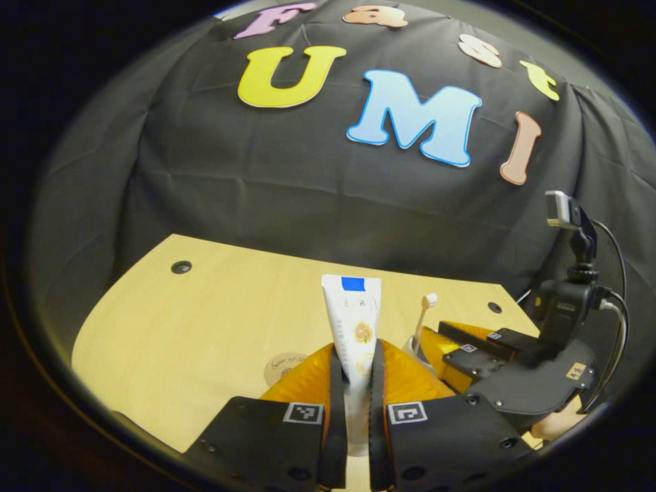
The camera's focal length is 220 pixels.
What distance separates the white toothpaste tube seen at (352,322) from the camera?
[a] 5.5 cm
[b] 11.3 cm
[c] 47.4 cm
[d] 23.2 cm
[b] 11.3 cm

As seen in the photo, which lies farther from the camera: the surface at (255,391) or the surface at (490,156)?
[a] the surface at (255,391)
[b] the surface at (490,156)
[b] the surface at (490,156)

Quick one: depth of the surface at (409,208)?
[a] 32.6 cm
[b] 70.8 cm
[b] 70.8 cm

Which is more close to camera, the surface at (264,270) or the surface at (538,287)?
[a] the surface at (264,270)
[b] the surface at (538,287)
[a] the surface at (264,270)

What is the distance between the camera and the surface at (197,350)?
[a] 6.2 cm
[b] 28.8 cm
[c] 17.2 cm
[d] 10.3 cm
[b] 28.8 cm

